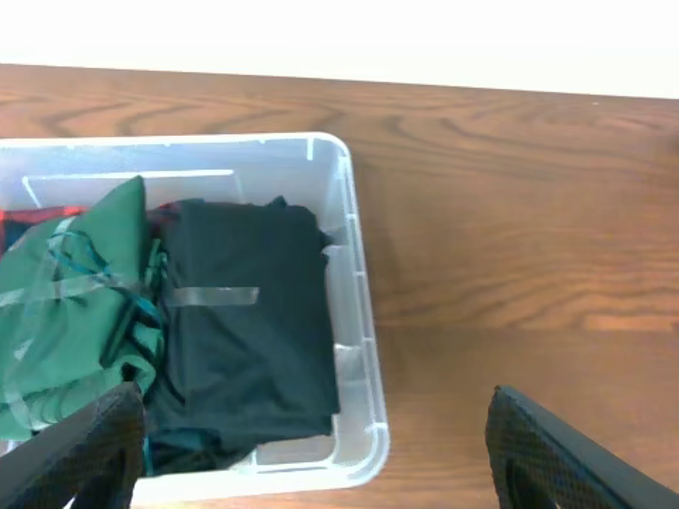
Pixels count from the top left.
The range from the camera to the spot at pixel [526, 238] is 54.3 cm.
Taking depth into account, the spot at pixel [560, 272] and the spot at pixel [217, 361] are 40.1 cm apart.
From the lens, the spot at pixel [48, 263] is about 32.0 cm away.
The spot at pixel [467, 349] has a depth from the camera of 47.1 cm.
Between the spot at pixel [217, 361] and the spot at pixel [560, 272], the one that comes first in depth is the spot at pixel [217, 361].
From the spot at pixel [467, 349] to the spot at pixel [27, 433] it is 38.1 cm.
